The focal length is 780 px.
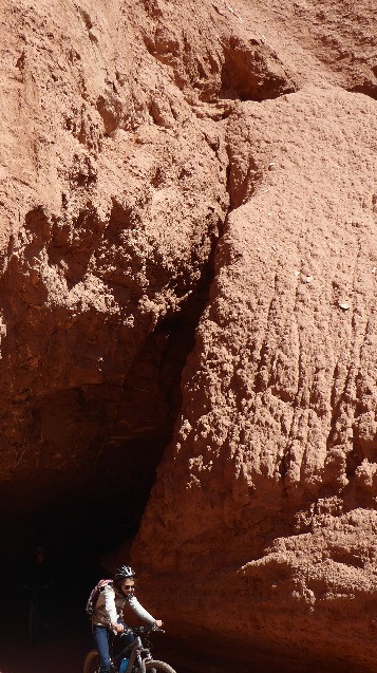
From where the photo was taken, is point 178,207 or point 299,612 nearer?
point 299,612

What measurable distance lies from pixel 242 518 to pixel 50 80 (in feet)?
12.3

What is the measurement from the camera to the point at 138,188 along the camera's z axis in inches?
263

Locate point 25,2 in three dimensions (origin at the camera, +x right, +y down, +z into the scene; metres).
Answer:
(-1.35, -2.76, 6.38)

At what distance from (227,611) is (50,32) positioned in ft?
15.6

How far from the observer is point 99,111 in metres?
6.67

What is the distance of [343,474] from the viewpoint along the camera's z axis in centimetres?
518

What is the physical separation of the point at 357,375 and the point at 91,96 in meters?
3.25

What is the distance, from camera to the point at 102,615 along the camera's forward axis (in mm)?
5337

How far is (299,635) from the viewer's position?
4.97m

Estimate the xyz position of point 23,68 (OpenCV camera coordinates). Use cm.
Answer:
(-131, -214, 614)

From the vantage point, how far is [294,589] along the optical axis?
16.3 feet

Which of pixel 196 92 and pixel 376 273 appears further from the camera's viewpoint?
pixel 196 92

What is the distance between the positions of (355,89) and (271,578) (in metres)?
5.33

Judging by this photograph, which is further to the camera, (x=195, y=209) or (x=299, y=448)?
(x=195, y=209)

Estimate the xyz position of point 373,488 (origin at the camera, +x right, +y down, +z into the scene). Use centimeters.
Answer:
(118, 97, 504)

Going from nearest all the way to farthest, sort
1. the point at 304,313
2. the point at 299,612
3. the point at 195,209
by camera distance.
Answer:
the point at 299,612 → the point at 304,313 → the point at 195,209

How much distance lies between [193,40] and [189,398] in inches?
157

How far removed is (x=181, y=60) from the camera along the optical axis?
777 centimetres

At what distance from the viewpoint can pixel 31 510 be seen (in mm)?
8275

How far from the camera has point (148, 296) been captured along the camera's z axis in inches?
269

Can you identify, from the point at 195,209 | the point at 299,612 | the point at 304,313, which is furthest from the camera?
the point at 195,209

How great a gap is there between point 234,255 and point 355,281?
0.99m
